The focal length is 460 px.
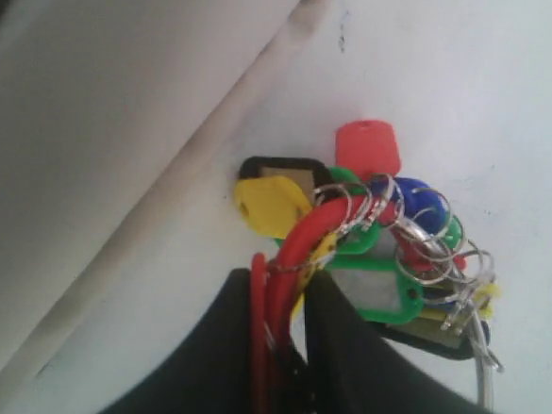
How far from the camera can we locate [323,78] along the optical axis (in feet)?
0.629

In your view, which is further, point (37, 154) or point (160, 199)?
point (160, 199)

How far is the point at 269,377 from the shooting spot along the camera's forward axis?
9.8 centimetres

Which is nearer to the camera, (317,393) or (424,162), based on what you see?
(317,393)

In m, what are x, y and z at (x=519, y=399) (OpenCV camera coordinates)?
(0.118, 0.093, 0.234)

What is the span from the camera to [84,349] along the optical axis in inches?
6.74

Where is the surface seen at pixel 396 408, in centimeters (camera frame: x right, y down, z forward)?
(1.6, 2.6, 6.3)

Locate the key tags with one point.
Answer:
[376,232]

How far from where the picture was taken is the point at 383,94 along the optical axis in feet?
0.659

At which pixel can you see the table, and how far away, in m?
[460, 70], 0.212 m

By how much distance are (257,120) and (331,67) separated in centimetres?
4.0

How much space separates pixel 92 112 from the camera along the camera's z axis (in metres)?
0.121

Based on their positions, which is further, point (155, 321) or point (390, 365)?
point (155, 321)

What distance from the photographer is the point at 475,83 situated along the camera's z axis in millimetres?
215

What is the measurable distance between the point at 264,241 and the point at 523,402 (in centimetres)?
15.5

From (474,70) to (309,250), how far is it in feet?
0.499

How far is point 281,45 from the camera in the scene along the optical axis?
169 mm

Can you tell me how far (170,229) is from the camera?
0.176 m

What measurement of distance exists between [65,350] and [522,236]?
20.5 cm
